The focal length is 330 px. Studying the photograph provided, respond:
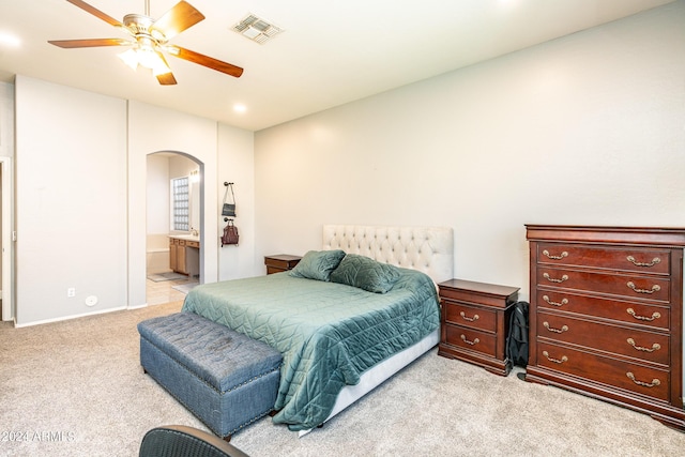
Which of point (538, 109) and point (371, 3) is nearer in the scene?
point (371, 3)

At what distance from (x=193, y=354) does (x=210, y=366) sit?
0.82 feet

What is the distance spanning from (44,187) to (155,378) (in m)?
3.08

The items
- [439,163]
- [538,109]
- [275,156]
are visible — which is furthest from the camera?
[275,156]

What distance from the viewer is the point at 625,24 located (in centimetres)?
270

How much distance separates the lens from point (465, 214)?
11.7ft

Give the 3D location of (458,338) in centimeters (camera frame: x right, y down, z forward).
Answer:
(111, 105, 319)

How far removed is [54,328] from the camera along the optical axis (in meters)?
3.96

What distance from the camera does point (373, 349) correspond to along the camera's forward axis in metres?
2.49

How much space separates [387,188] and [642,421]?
304cm

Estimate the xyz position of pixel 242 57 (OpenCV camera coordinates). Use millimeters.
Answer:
(-1003, -1717, 3354)

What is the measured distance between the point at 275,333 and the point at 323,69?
9.13 feet

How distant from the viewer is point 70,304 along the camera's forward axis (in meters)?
4.30

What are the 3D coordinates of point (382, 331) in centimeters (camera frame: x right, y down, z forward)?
(32, 81, 262)

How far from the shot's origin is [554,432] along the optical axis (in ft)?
6.92

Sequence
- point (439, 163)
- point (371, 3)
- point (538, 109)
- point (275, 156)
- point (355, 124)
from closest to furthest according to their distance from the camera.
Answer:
1. point (371, 3)
2. point (538, 109)
3. point (439, 163)
4. point (355, 124)
5. point (275, 156)

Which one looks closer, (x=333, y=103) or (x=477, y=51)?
(x=477, y=51)

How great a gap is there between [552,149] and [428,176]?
1235 mm

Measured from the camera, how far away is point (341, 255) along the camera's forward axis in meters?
4.09

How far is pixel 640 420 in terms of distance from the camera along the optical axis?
2.24m

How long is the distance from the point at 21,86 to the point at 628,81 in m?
6.18

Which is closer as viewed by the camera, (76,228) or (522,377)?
(522,377)

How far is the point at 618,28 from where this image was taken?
2727mm
